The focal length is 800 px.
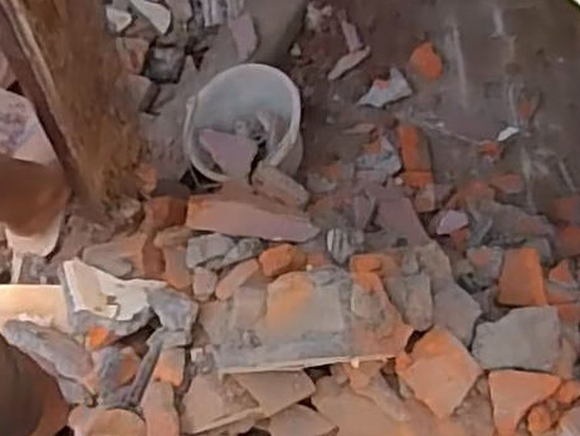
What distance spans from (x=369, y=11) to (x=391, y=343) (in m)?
1.17

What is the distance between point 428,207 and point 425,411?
0.57m

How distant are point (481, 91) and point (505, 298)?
616 millimetres

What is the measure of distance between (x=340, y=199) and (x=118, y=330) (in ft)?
1.83

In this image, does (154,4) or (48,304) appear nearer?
(48,304)

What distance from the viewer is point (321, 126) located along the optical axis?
74.05 inches

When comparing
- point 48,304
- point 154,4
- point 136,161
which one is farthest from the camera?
point 154,4

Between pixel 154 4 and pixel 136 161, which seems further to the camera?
pixel 154 4

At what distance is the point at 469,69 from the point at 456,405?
3.152ft

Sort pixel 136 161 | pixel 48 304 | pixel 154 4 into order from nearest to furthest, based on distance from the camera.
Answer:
1. pixel 136 161
2. pixel 48 304
3. pixel 154 4

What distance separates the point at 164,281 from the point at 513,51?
40.72 inches

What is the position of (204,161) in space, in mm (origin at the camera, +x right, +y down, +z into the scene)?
(-172, -110, 1697)

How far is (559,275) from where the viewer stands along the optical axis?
4.799 feet

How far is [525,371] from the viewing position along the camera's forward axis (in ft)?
3.90

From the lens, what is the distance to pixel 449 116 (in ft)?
6.00

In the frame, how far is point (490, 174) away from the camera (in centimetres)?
177.5

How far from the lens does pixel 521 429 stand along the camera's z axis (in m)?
1.20

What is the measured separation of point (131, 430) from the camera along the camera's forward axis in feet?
2.39

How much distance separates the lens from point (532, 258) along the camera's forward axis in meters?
1.47

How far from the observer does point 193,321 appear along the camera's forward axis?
1.36m

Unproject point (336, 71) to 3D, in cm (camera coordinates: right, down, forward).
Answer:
(11.5, -34.3, 197.1)

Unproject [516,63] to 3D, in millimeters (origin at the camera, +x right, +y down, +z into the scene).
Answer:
(531, -356, 1902)
